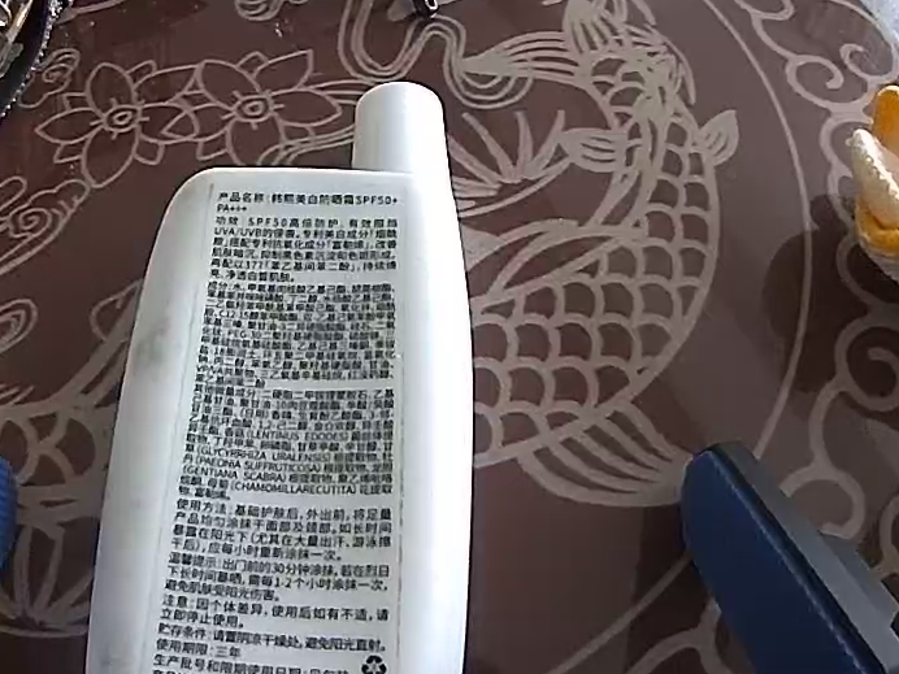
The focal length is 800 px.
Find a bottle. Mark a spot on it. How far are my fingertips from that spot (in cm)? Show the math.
Where the fingertips would meet: at (338, 431), depth ≈ 13.1 cm
Bottle: at (296, 455), depth ≈ 9.3 cm
Forward = object depth - fingertip depth = 9.3 - 13.1 = -3.8 cm
Right of the fingertips ≈ -0.5 cm
Down from the fingertips ≈ -0.7 cm
Total distance = √(forward² + right² + down²) = √((-3.8)² + (-0.5)² + (-0.7)²) = 3.9 cm
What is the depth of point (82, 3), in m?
0.183
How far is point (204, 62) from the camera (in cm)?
16.8
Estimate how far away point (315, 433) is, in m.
0.095
